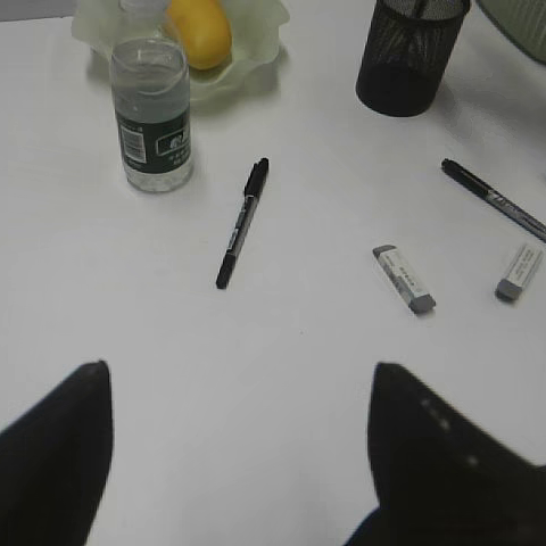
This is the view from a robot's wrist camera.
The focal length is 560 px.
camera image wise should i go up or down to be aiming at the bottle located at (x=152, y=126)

up

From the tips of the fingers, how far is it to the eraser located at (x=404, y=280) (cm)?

32.5

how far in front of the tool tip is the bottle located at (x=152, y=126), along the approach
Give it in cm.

32.4

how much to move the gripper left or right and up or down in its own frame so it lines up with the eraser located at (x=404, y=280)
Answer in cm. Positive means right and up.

(12.8, -9.5)

